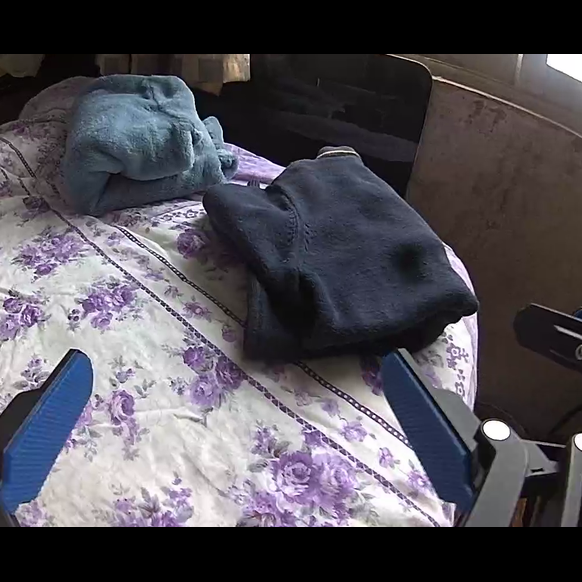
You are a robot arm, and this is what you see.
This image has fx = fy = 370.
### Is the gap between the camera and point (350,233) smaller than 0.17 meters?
Nope.

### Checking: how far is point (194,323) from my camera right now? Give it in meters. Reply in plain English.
Along the camera's viewing axis, point (194,323) is 0.256 meters out.

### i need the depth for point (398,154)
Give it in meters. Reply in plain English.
From where the picture was taken, point (398,154) is about 0.612 meters away.

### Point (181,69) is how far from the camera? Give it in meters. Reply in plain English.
Point (181,69) has a depth from the camera of 0.481 meters.

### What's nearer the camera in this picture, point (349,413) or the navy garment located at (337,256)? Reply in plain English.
Of point (349,413) and the navy garment located at (337,256), the one in front from the camera's view is point (349,413).

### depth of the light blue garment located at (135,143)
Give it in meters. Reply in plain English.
From where the picture was taken, the light blue garment located at (135,143) is about 0.315 meters away.

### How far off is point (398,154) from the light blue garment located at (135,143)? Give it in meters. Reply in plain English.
distance from the light blue garment located at (135,143) to point (398,154) is roughly 0.470 meters

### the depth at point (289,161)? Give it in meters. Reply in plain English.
From the viewpoint of this photo, point (289,161) is 0.713 meters away.

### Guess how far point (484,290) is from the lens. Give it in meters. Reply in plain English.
Point (484,290) is at a depth of 0.701 meters.

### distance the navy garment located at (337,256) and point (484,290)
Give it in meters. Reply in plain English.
As the crow flies, the navy garment located at (337,256) to point (484,290) is 0.568 meters.

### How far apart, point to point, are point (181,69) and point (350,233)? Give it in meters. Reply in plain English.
As the crow flies, point (181,69) to point (350,233) is 0.415 meters.

